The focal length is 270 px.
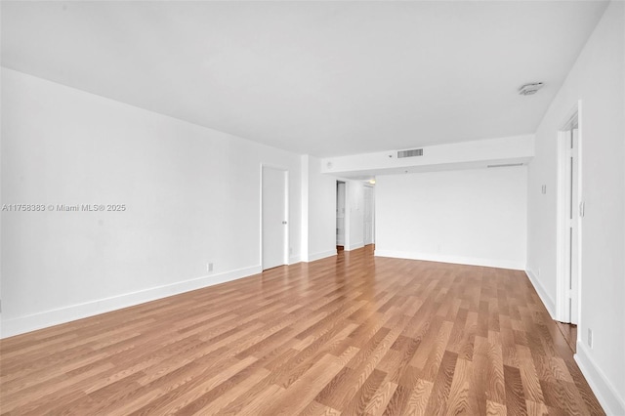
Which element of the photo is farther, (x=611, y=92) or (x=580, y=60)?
(x=580, y=60)

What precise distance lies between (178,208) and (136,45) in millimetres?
2410

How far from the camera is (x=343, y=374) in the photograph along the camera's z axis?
81.7 inches

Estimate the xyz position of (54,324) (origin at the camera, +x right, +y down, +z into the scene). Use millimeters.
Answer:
(-2800, 1265, 2971)

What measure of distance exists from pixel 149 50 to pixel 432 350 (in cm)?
359

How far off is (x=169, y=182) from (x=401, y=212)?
18.3 ft

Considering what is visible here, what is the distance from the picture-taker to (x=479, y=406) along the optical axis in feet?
5.68

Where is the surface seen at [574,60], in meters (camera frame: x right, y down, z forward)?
(2.35, -1.33, 2.46)

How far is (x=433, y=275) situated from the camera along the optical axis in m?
5.27

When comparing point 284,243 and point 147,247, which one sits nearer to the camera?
point 147,247

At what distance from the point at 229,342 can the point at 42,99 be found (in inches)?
127

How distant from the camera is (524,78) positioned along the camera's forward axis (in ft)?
9.28

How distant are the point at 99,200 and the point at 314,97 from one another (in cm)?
292

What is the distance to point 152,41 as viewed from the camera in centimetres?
221

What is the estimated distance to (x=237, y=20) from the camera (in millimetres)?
1972

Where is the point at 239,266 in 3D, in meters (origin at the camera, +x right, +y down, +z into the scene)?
(-1.36, 1.09, 5.12)

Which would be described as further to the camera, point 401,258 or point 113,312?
point 401,258

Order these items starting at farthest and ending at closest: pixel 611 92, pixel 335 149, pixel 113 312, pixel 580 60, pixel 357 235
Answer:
pixel 357 235
pixel 335 149
pixel 113 312
pixel 580 60
pixel 611 92

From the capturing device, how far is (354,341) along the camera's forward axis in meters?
2.61

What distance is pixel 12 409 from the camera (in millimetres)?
1728

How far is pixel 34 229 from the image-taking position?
2.87 meters

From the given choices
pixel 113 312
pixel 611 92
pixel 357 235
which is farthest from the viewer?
pixel 357 235

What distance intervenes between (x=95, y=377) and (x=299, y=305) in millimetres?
2144
